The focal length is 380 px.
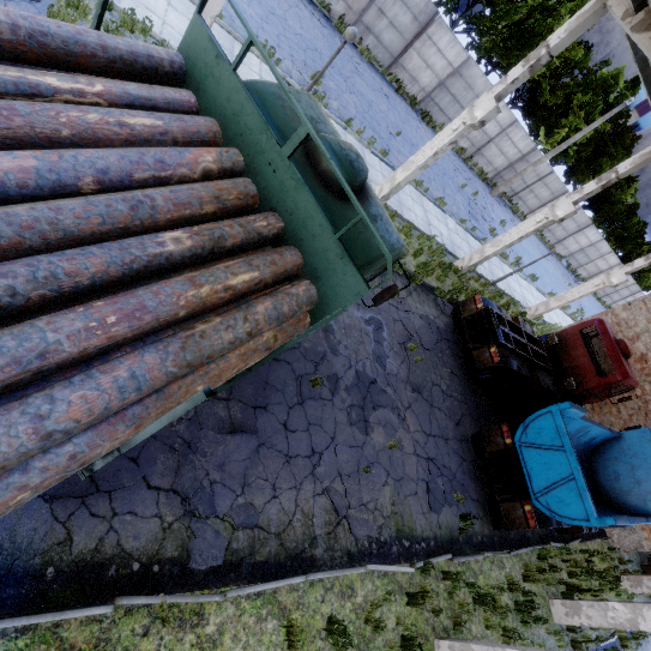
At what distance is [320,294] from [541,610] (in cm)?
1249

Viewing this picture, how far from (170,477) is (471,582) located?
25.5ft

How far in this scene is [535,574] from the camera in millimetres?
11048

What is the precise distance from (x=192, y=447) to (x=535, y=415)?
8736mm

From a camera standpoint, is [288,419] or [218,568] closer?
[218,568]

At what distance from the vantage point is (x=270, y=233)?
3.87m

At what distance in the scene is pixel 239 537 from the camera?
5948 mm

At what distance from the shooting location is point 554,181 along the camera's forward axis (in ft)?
101

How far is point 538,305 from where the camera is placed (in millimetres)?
21356

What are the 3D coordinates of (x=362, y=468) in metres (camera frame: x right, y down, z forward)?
(0.81, 3.18, 8.36)

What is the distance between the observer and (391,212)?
14.7 meters

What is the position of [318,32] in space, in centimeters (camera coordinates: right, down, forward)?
(-36, -1338, 1832)

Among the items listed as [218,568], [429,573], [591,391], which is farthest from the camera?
[591,391]

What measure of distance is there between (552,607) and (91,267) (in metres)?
14.9

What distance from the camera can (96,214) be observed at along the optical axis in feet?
8.72

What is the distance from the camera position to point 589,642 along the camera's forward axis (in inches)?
450

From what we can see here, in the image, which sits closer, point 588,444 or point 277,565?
point 277,565

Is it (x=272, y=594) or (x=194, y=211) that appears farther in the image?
(x=272, y=594)

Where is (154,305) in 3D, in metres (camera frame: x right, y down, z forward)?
(-1.19, -0.13, 2.64)

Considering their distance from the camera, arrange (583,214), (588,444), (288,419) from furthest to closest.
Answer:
(583,214)
(588,444)
(288,419)

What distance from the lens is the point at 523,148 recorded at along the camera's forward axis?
1105 inches

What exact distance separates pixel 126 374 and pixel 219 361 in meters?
0.89

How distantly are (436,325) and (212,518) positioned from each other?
1044cm
